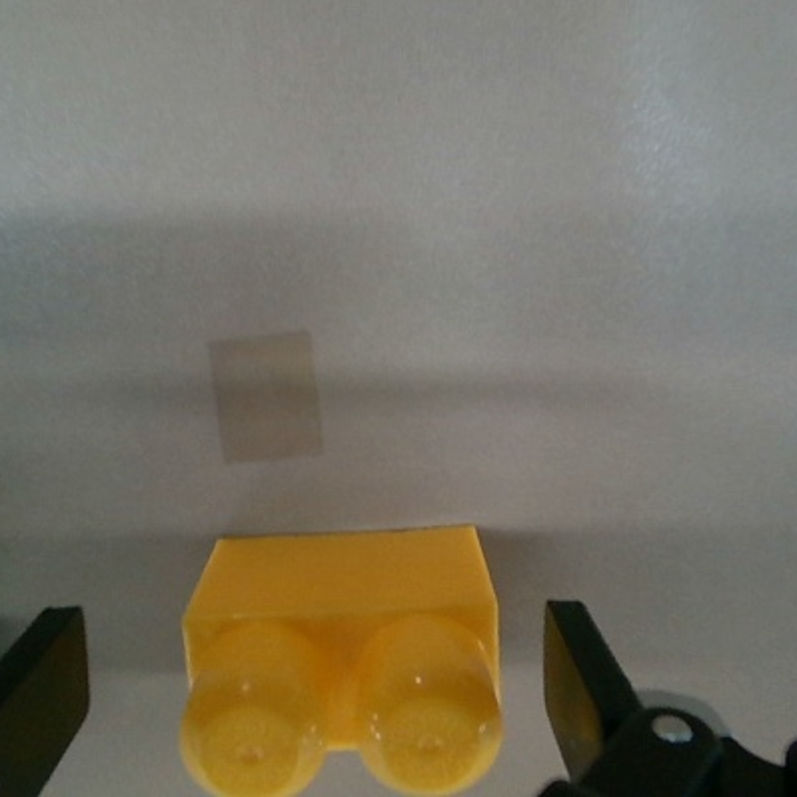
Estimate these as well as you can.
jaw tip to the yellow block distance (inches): 0.4
